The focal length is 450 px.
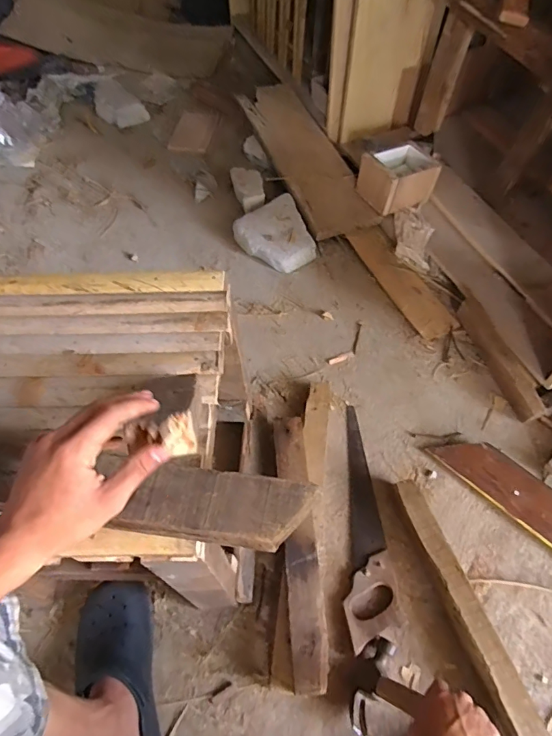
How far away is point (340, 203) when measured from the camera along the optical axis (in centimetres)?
119.5

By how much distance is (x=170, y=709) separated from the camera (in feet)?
2.224

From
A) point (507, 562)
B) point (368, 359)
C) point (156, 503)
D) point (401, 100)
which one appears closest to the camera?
point (156, 503)

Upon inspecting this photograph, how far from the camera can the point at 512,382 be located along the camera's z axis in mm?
916

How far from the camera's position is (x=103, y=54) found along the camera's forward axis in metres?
1.916

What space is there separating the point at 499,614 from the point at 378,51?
1.332m

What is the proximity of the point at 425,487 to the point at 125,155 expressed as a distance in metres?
1.372

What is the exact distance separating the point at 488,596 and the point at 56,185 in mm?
1560

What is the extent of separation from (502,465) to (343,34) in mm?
1121

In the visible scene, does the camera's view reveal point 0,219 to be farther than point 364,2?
Yes

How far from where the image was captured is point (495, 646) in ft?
2.156

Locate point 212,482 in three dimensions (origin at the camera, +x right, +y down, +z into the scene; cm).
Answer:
(-6.0, 10.8, 42.0)

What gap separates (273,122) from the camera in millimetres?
1365

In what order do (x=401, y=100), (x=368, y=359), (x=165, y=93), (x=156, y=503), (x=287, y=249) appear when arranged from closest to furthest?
(x=156, y=503)
(x=368, y=359)
(x=287, y=249)
(x=401, y=100)
(x=165, y=93)

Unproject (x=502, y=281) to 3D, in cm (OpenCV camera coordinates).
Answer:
(52.8, -20.1, 104.7)

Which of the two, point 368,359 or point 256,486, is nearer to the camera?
point 256,486

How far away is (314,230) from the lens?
1.170 meters

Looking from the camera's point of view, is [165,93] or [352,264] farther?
[165,93]

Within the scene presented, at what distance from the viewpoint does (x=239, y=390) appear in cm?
82.5

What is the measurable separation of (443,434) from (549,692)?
1.402 feet

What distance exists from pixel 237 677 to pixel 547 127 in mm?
1208

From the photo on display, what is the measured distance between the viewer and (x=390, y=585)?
0.742 m

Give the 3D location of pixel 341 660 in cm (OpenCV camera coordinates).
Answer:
(10.2, 45.7, 70.1)
